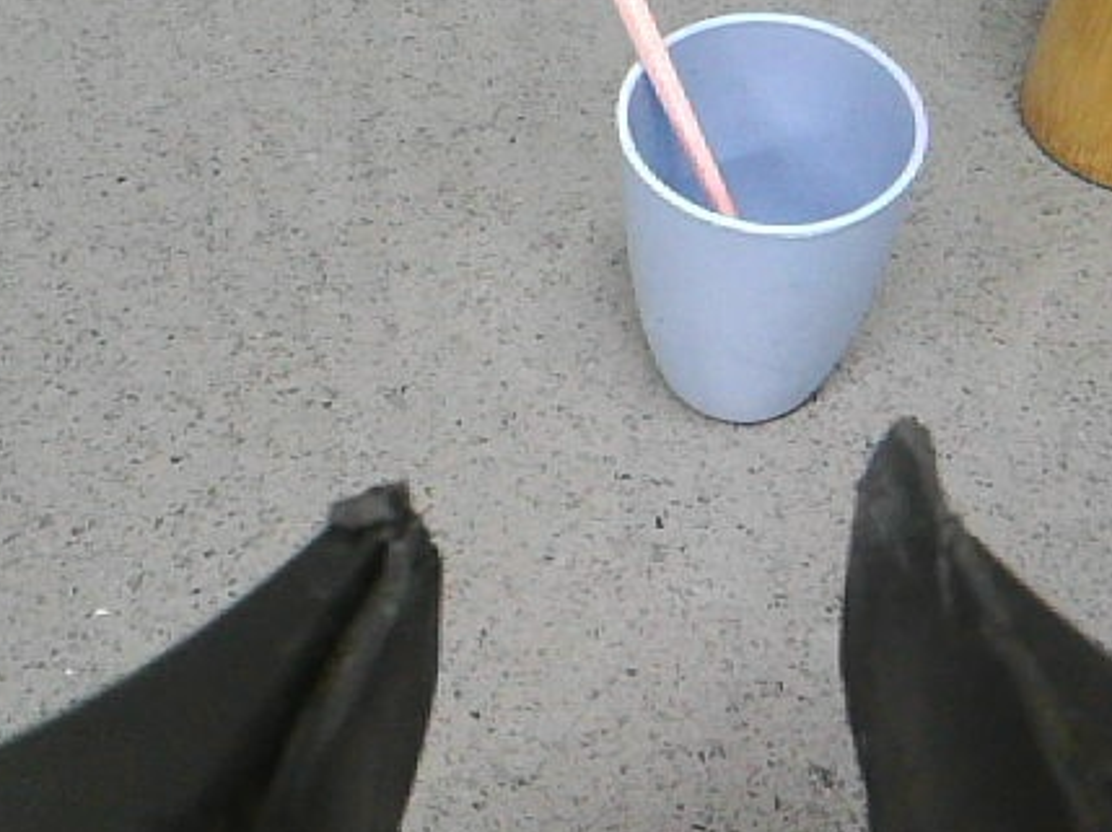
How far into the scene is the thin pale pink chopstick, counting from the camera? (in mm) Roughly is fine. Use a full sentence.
The thin pale pink chopstick appears at a camera distance of 340 mm.
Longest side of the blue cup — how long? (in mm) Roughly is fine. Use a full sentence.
The maximum extent of the blue cup is roughly 116 mm.
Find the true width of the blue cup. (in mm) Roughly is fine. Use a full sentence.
The real-world width of the blue cup is close to 68 mm.
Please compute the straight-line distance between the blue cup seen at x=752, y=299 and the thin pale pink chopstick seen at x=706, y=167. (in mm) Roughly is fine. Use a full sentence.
The straight-line distance between the blue cup seen at x=752, y=299 and the thin pale pink chopstick seen at x=706, y=167 is 43 mm.
